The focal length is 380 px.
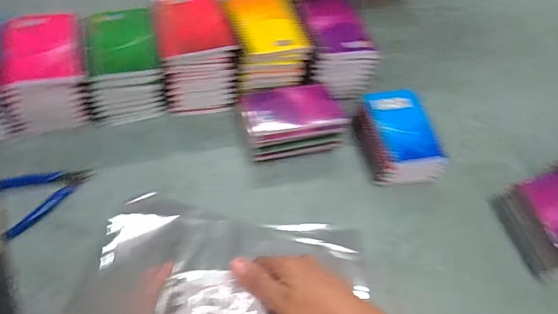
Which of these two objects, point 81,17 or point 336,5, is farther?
point 336,5

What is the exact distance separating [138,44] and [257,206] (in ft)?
0.968

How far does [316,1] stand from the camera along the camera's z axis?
2.070 ft

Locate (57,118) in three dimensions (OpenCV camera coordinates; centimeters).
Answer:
(-31.8, -5.5, 54.4)

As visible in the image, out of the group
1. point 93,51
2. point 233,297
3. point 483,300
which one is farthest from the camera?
point 93,51

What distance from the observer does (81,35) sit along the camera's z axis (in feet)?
1.805

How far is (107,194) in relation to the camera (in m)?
0.521

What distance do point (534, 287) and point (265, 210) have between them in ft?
1.239

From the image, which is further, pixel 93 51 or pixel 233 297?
pixel 93 51

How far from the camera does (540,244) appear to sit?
1.656ft

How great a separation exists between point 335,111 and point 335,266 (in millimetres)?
236

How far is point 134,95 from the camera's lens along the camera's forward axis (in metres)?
0.565

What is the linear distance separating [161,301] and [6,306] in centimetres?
23.2

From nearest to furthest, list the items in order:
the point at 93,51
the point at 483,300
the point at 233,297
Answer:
the point at 233,297 < the point at 483,300 < the point at 93,51

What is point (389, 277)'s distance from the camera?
48.6cm

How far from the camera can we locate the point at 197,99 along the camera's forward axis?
1.960 feet

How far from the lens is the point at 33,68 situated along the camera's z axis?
51.5cm

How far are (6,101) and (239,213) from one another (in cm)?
34.4

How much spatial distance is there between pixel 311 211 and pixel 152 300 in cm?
30.1

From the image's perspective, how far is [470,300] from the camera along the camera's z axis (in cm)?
48.5

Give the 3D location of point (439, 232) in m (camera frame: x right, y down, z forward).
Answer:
(0.224, 0.106, 0.531)

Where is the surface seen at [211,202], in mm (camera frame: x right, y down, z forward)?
(-98, 66, 543)

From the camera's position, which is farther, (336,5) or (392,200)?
(336,5)
